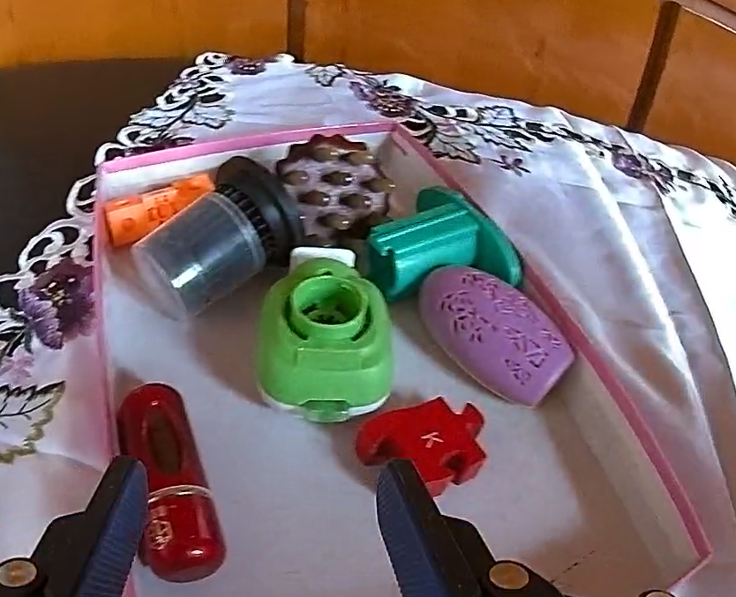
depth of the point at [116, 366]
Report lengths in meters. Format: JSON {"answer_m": 0.21}
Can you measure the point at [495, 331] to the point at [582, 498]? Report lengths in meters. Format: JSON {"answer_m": 0.08}
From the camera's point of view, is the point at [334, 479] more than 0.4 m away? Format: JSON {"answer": false}
